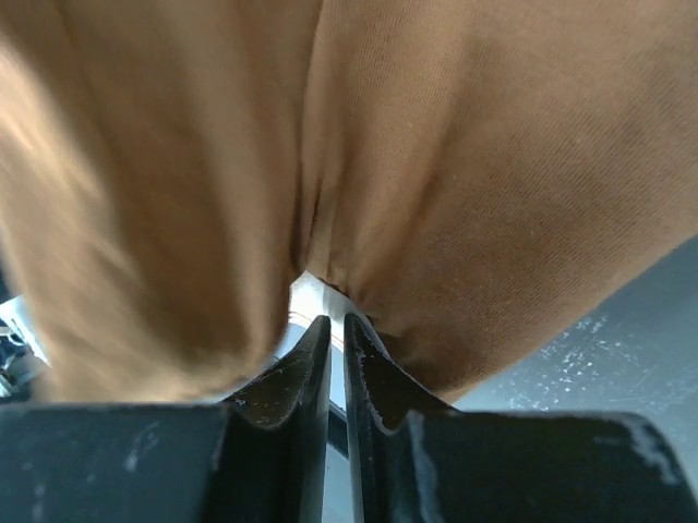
Tell me the distance from the viewpoint to the spot at pixel (531, 381). Give it in mm. Number only.
123

quick q: the spot at pixel (695, 279) farther from cam than the spot at pixel (576, 391)?
no

Estimate how far from the lens the spot at pixel (414, 94) is. Give it in mm. Number only.
82

I want to know how far the spot at pixel (586, 206) is from the camera. Give it in mm. Number only.
73

